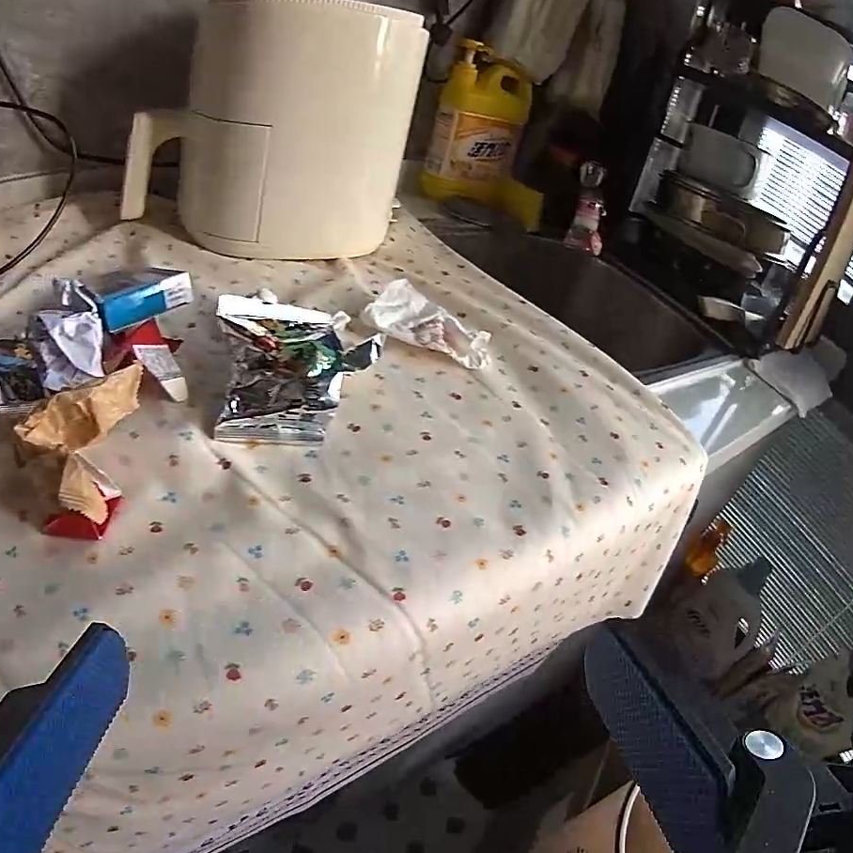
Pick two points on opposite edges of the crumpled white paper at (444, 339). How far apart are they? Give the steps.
Real size ≈ 10.4 cm
Edges: (377, 295), (485, 367)
Apparent size = √((485 - 377)² + (367 - 295)²) = 130 px
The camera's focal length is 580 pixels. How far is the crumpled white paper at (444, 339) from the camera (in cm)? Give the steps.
Distance = focal length × real size / apparent size = 580 × 10.4 / 130 = 46.4 cm
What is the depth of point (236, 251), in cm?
48.9
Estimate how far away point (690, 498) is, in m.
0.42
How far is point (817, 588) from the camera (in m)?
0.76
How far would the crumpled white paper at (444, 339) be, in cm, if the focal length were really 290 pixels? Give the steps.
Distance = focal length × real size / apparent size = 290 × 10.4 / 130 = 23.2 cm
